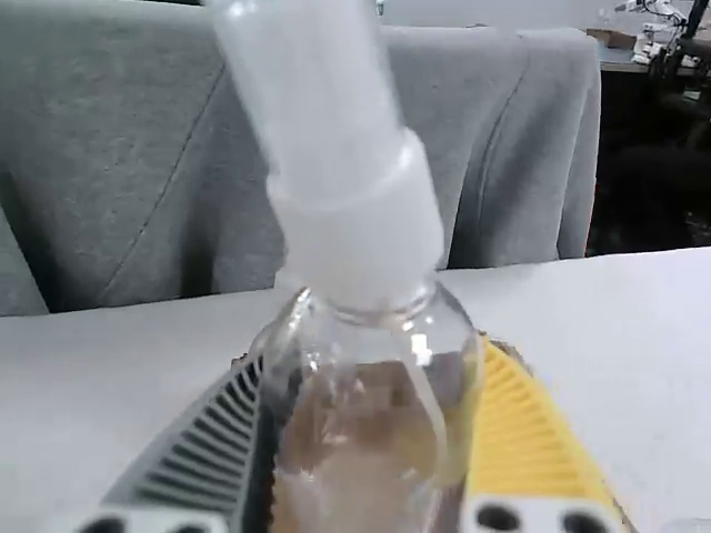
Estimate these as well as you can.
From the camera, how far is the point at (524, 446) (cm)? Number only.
8.8
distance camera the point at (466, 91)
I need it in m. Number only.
0.377
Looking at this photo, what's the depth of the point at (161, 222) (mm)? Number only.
366
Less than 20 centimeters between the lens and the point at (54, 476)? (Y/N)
N
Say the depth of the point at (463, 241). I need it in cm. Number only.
50.5
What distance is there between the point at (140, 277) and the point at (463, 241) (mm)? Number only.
300
